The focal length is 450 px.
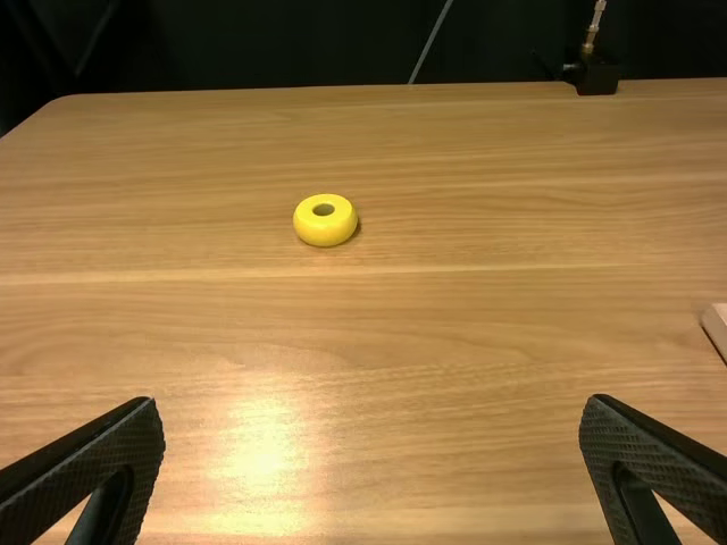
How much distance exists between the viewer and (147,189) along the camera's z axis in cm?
39.9

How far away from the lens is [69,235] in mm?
352

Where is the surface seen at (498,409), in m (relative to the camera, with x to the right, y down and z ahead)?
(0.068, 0.073, 0.231)

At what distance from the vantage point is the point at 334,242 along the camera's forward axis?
12.88 inches

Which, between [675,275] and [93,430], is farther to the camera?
[675,275]

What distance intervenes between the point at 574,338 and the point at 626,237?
11.9cm

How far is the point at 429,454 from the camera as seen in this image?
0.704 feet

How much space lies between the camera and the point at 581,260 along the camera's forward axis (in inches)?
12.42

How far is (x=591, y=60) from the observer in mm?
528

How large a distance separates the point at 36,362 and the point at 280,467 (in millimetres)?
166

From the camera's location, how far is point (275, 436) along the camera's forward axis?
0.732ft

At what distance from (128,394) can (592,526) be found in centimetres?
23.8

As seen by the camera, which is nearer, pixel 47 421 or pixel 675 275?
pixel 47 421

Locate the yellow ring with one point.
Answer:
[325, 220]

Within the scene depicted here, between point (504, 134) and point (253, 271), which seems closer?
point (253, 271)

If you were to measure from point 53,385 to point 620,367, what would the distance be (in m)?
0.320

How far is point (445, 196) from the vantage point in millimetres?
379

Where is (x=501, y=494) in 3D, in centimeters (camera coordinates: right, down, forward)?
(6.1, 10.2, 20.0)
